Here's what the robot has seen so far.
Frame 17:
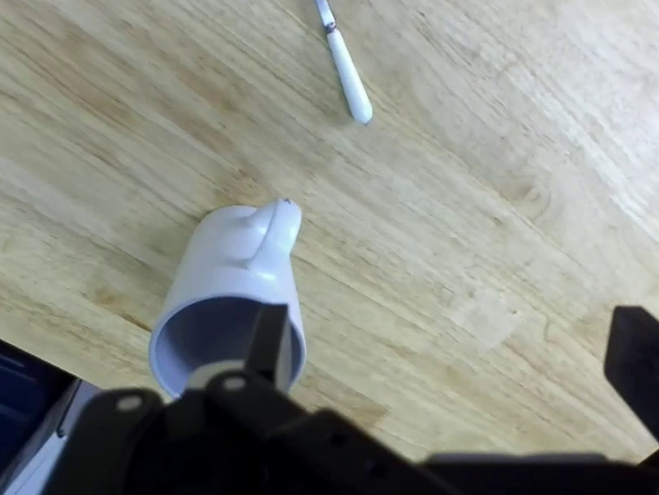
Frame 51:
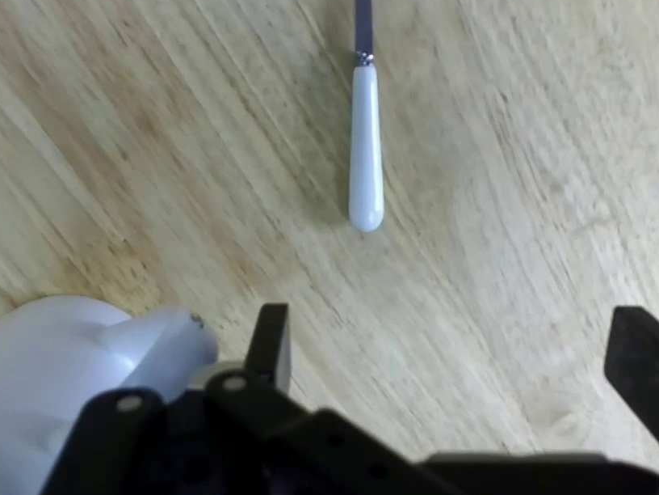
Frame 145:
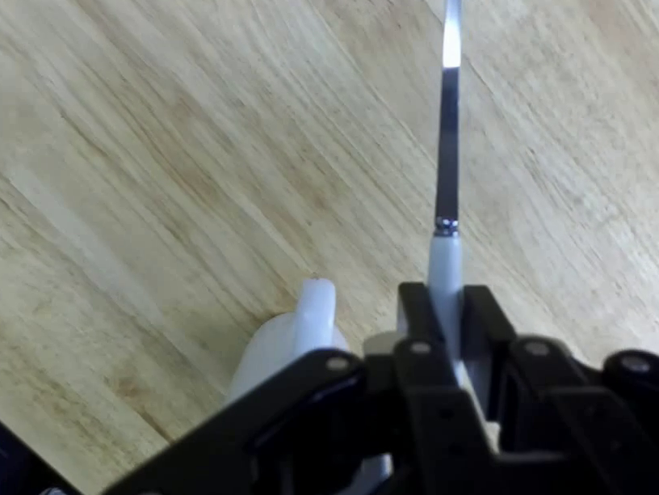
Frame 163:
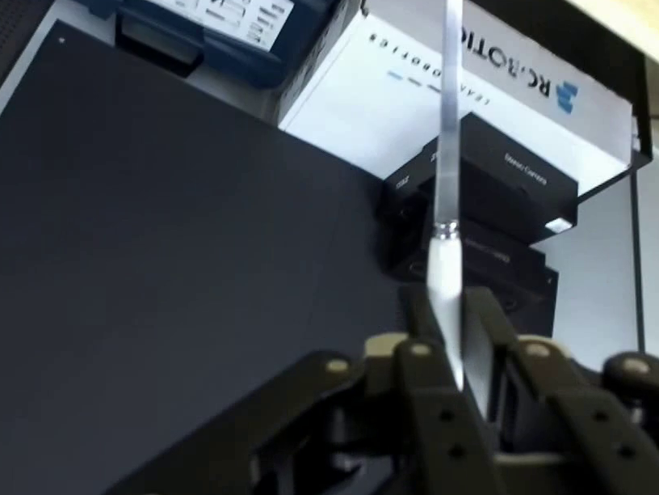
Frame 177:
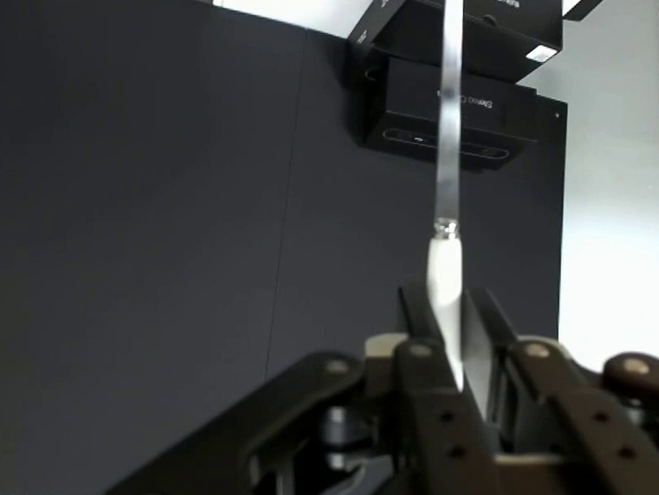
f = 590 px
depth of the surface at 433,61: 72.3cm
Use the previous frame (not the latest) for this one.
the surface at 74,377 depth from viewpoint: 65.9cm
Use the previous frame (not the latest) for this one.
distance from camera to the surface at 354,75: 74.5cm
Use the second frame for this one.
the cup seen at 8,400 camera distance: 15.0cm
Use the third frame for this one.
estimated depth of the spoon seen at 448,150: 16.9cm
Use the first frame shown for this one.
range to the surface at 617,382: 15.3cm
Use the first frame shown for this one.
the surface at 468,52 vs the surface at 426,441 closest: the surface at 468,52
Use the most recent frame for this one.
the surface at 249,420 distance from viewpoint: 10.2cm
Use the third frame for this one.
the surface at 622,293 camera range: 38.8cm
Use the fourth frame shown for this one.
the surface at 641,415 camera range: 11.3cm
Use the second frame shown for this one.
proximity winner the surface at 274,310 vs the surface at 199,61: the surface at 274,310
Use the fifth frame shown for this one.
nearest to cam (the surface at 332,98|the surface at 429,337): the surface at 429,337
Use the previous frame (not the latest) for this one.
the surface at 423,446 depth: 8.9cm
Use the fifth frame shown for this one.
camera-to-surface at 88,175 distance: 70.4cm
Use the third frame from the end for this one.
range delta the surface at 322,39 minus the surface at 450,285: 17.7cm
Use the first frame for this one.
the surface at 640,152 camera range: 42.9cm
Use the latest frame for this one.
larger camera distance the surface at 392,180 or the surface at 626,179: the surface at 626,179
